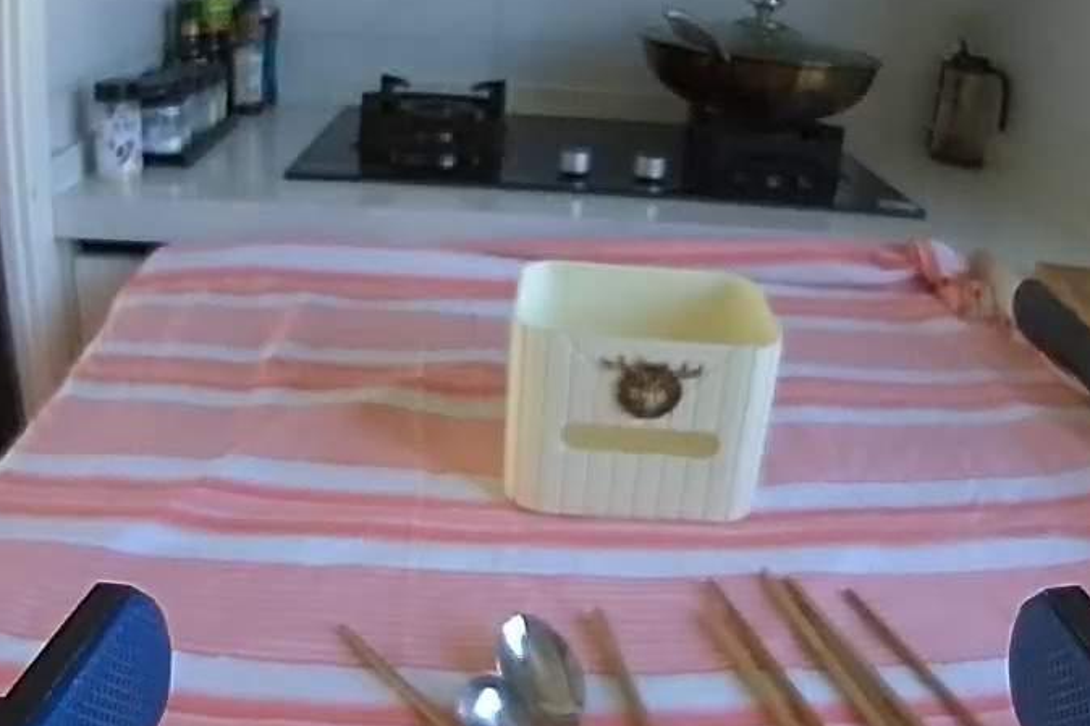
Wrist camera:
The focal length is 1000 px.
Tell me if the cream utensil box near <636, 372> is wider than 0.1 metres.
Answer: Yes
Find the depth of the wok.
Answer: About 1.150 metres
Quick one: depth of the cream utensil box near <636, 372>?
Answer: About 0.574 metres
